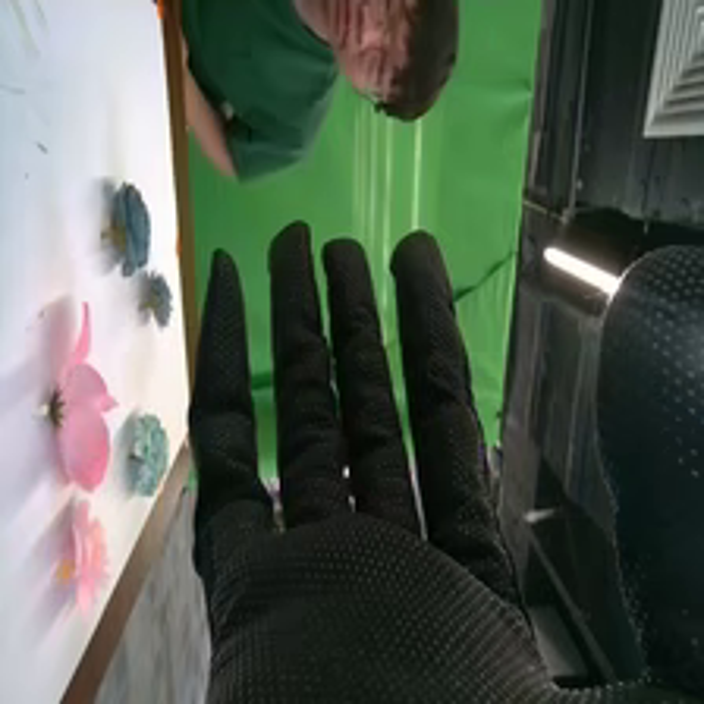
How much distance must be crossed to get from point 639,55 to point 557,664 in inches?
91.65

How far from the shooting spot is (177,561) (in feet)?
6.955

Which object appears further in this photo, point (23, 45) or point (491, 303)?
point (491, 303)

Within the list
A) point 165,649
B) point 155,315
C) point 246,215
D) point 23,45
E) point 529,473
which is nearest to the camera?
point 23,45

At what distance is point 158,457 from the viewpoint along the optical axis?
1.114 feet

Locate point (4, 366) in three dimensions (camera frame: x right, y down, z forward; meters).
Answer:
(-0.205, 0.005, 0.206)

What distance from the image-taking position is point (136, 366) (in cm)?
34.5

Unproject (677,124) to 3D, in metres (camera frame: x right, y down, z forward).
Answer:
(1.648, -0.651, 1.806)

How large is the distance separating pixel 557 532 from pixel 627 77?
170.8 cm

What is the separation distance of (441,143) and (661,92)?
1.387 meters

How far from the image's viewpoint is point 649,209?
2165 mm

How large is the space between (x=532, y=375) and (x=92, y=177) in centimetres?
268.2

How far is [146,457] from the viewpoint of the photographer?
328mm

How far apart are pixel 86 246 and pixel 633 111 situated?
110.90 inches

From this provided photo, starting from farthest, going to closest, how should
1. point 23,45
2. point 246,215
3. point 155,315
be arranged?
point 246,215 → point 155,315 → point 23,45

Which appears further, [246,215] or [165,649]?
[165,649]

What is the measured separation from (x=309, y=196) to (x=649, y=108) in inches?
75.78

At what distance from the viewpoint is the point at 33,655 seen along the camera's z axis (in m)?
0.226

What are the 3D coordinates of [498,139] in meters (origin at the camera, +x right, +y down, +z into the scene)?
(0.576, -0.477, 1.427)

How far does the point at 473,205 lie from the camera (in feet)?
4.801

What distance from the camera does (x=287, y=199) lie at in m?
1.389

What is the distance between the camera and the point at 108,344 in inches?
11.91

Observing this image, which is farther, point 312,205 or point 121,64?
point 312,205
